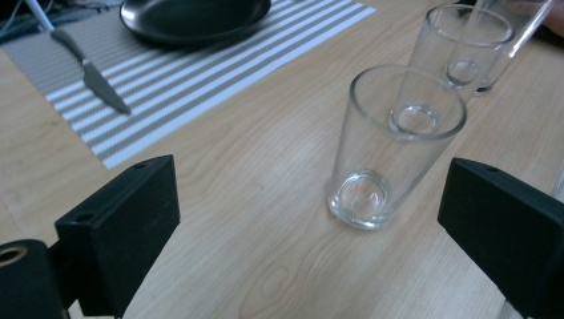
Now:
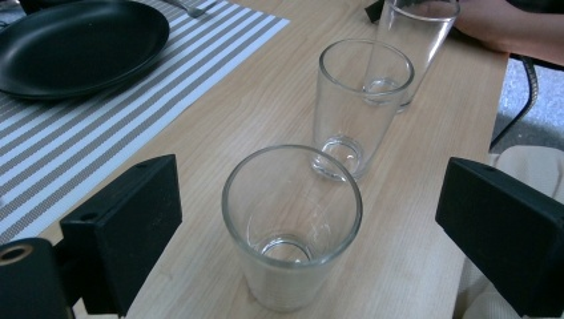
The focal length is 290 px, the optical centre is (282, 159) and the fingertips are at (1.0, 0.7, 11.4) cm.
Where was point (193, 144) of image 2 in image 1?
[284, 94]
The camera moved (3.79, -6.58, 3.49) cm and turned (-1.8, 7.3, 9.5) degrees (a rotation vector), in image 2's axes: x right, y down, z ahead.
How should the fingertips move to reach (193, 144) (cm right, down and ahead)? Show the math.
In image 1: (284, 94)
Lens distortion: small
With the camera's turn undone = (284, 94) rotated by (1.8, -7.3, -9.5) degrees = (235, 87)
Parallax in y = 87 − 144 = -57 px
Pixels from centre = 87 − 159 = -72 px
Depth = (focal length × move down − pixels from centre × move ahead) ÷ parallax = (290 × (-6.58) − (-72) × 3.49) ÷ (-57) = (-1908.2 − (-251.28)) ÷ (-57) = -1656.92 ÷ (-57) = 29.1 cm
Right of the camera = (x − centre x) × depth ÷ focal length = (193 − 282) × 29.1 ÷ 290 = -8.9 cm
Down from the camera = (y − centre y) × depth ÷ focal length = (144 − 159) × 29.1 ÷ 290 = -1.5 cm
Offset = (right, down, depth) − fingertips = (-8.9, -1.5, 29.1) − (1.0, 0.7, 11.4) = (-9.9, -2.2, 17.7) cm
Between the fingers? no
